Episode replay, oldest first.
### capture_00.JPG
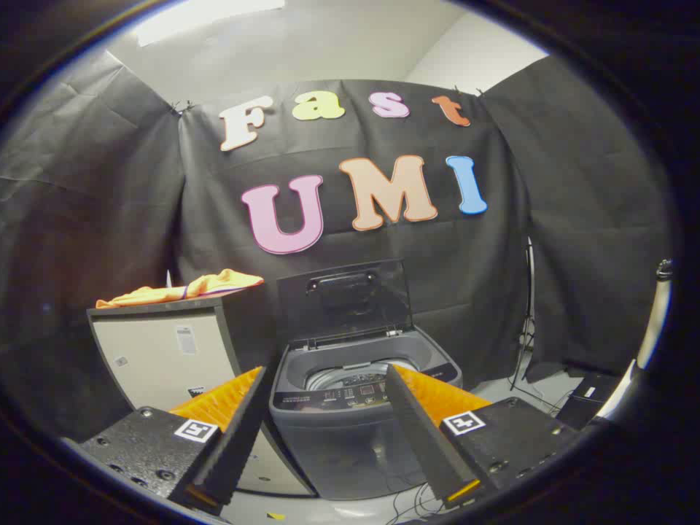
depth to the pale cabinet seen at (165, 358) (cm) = 30.2
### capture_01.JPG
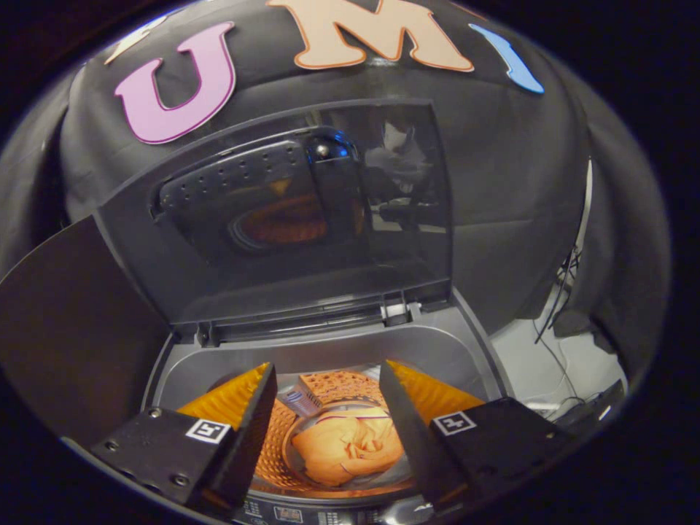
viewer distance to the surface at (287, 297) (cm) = 24.8
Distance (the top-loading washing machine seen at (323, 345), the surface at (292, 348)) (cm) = 3.4
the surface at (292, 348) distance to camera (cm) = 23.4
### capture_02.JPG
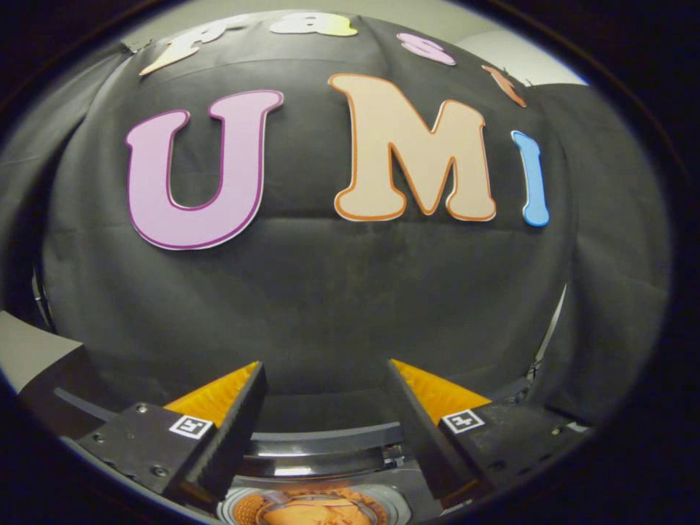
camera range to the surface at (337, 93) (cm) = 29.9
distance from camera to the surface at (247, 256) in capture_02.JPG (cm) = 32.2
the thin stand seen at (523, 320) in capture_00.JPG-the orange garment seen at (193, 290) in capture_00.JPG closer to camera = orange garment
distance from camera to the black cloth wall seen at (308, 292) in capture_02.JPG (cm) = 35.1
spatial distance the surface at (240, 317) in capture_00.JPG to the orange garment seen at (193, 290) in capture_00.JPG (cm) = 10.8
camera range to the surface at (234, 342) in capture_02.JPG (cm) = 33.7
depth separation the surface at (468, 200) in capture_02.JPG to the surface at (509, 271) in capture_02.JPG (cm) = 5.9
